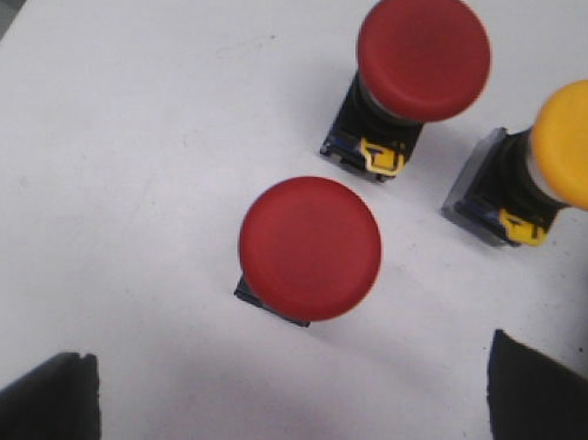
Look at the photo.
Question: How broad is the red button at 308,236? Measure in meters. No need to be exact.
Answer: Just about 0.04 meters.

